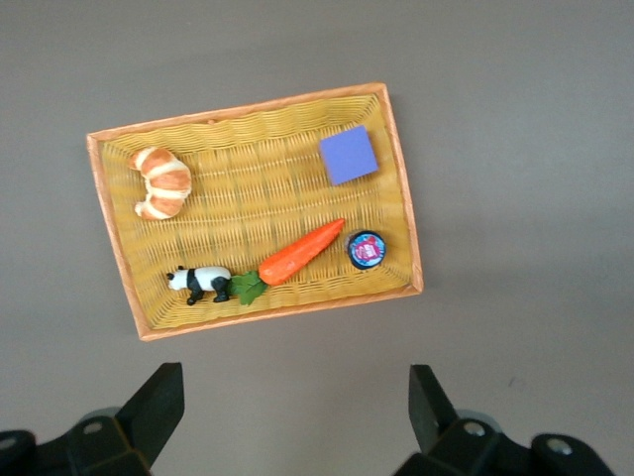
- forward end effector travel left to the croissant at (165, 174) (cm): 35.3
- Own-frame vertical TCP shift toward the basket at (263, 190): up
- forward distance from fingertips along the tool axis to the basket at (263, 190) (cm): 40.5
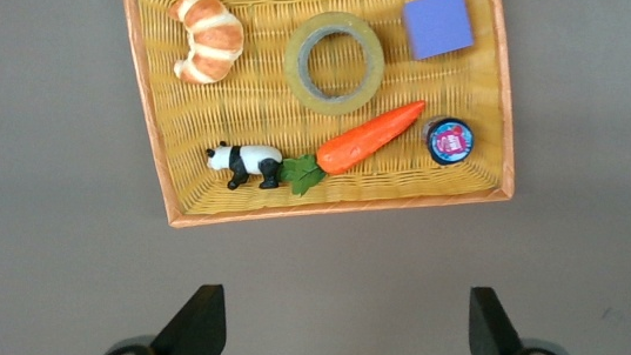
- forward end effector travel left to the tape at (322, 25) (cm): 34.2
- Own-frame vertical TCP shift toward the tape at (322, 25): up
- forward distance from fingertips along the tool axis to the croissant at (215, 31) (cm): 34.3
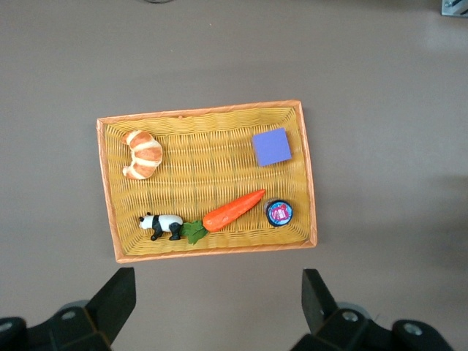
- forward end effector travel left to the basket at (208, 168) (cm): 43.9
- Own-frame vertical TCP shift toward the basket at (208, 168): up
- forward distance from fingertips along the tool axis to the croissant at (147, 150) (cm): 39.4
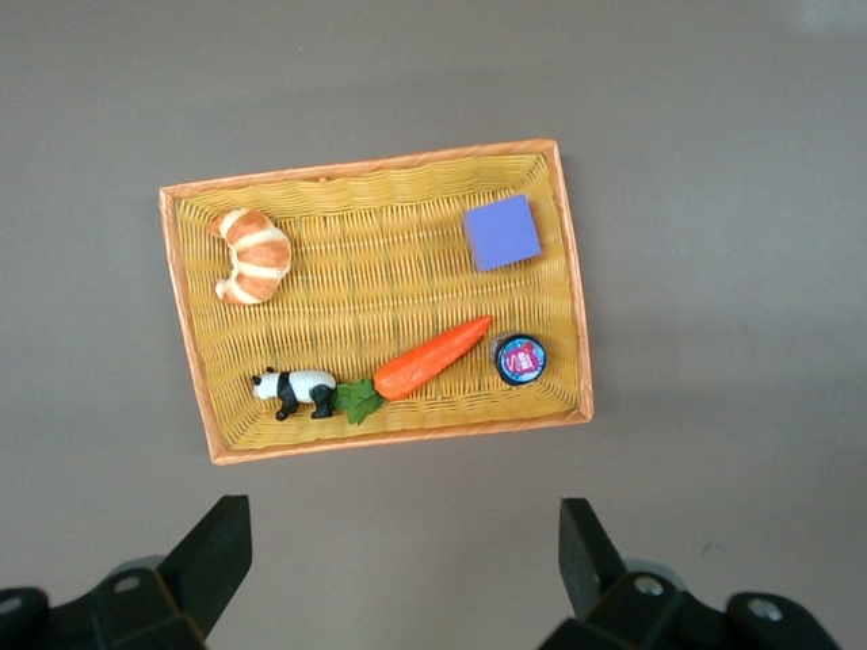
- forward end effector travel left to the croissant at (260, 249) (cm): 37.1
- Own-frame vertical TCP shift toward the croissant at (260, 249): up
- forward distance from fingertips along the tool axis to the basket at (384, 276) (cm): 41.9
